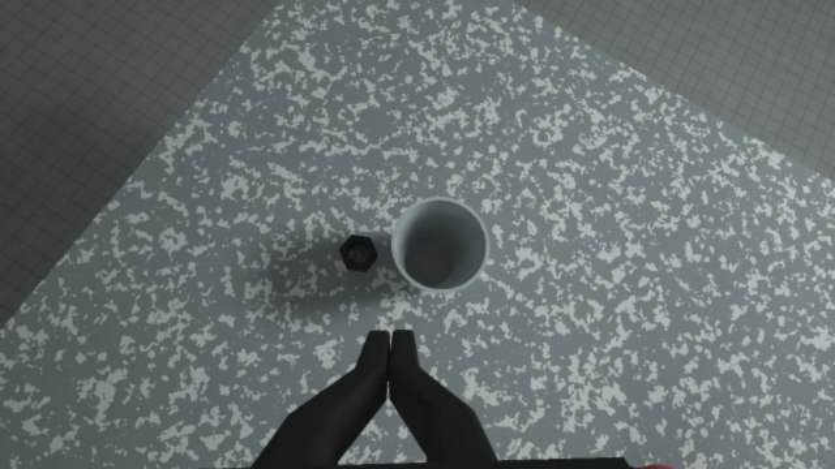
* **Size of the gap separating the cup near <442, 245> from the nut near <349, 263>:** 0.021 m
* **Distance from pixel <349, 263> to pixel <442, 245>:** 0.094 m
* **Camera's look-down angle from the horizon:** 76 degrees
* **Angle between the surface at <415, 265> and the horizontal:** 0 degrees
